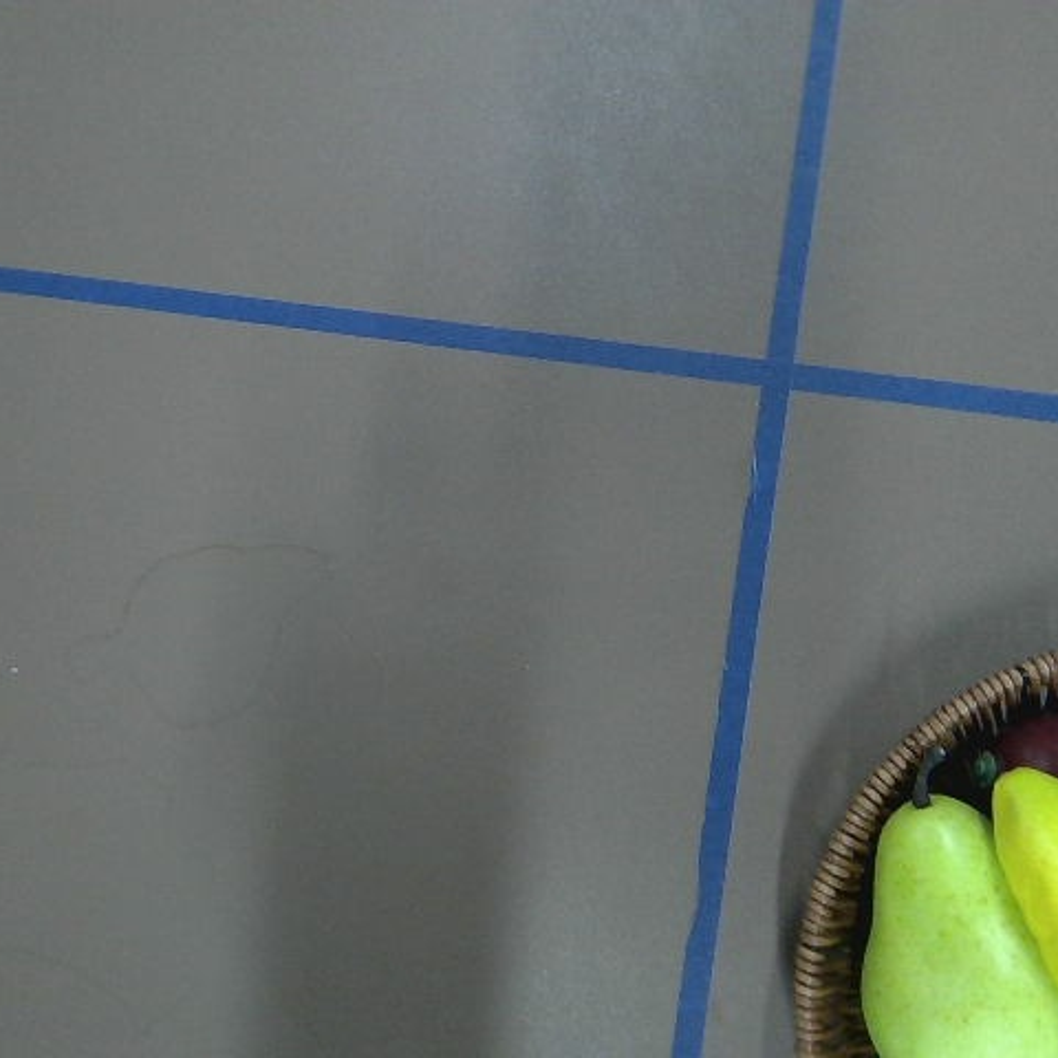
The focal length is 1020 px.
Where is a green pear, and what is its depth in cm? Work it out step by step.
Position in the image: (955, 981)
Edges: (863, 972), (1015, 902)
Apparent size = √((1015 − 863)² + (972 − 902)²) = 167 px
Actual size ≈ 5.0 cm
Depth = focal length × actual size / apparent size = 1020 × 5.0 / 167 = 30.5 cm
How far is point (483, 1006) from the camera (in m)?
0.360
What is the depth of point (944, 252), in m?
0.375
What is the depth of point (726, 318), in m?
0.379
